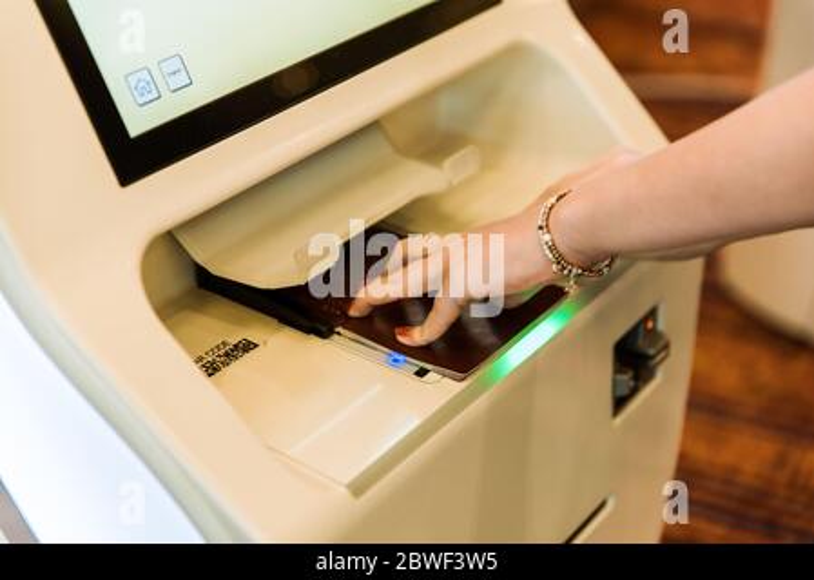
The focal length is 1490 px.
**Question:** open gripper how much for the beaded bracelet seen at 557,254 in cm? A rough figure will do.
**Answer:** 6 centimeters

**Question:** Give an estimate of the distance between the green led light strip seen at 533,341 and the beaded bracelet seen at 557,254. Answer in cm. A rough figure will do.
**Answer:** 6 centimeters

